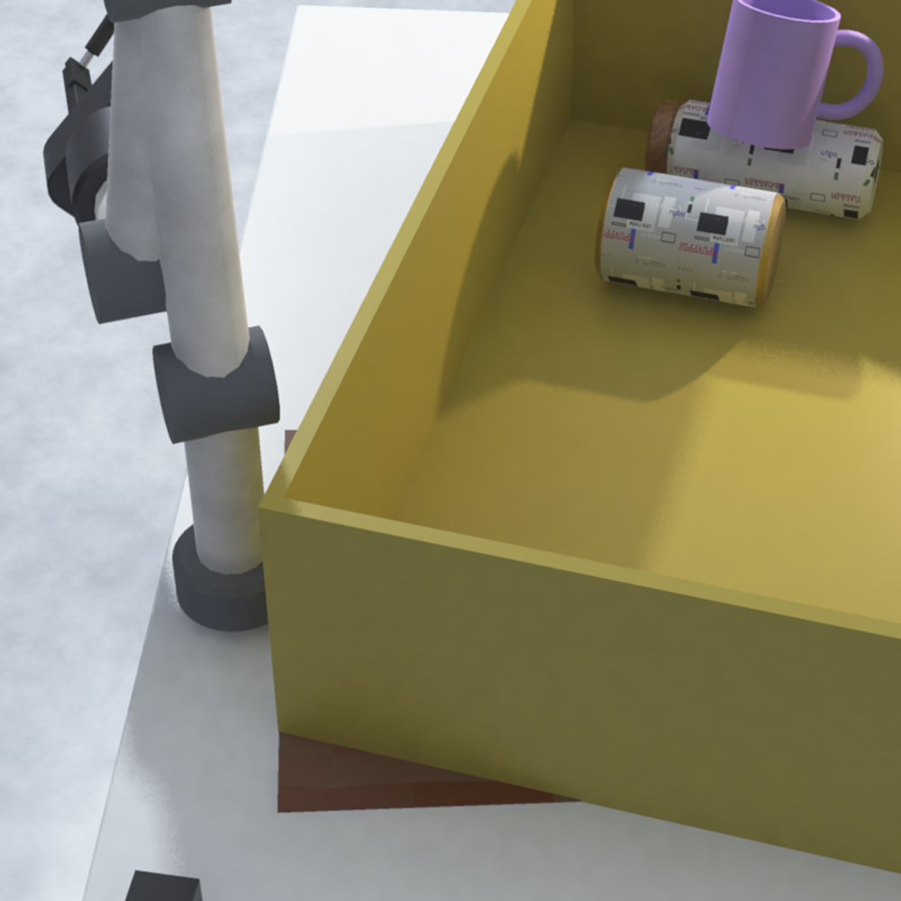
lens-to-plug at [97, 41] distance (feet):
4.9
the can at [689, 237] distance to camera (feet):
4.9
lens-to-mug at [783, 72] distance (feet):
4.9
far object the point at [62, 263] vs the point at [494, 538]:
point at [62, 263]
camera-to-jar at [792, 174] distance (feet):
5.2
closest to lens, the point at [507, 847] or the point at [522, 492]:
point at [507, 847]
